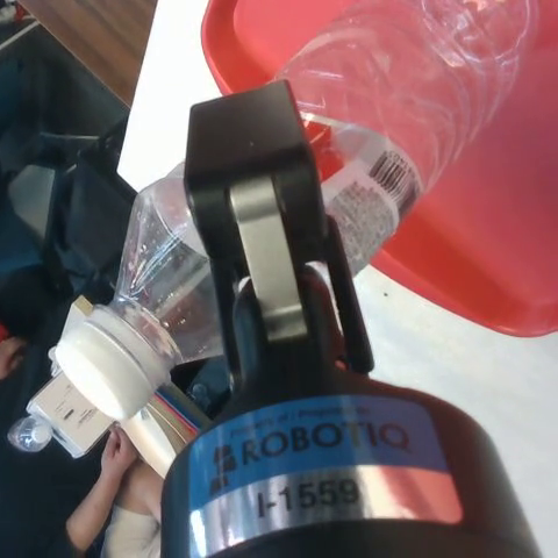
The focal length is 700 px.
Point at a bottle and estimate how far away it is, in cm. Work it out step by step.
Pixel: (29, 435)
Endpoints: (17, 448), (44, 421)
Span in the image = sqrt((44 - 17)^2 + (448 - 421)^2) = 38 px
Real span: about 7.9 cm
Distance from the camera = focal length * real span / span in the image = 700 * 7.9 / 38 = 145.5 cm
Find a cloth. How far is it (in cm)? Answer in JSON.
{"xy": [133, 534], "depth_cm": 175.0}
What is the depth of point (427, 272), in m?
0.408
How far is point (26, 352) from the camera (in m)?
1.774
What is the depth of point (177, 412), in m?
1.185
